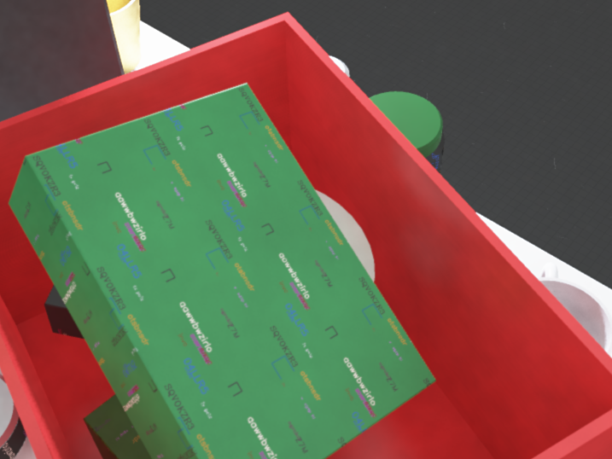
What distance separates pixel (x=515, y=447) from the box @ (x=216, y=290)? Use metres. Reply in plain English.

My estimate is 0.281 m.

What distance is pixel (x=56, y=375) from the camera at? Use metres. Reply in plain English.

Close to 0.733 m.

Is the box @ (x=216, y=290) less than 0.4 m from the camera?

nope

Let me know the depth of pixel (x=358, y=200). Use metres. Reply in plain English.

0.703 m.

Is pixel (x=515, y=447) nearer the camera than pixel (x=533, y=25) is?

yep

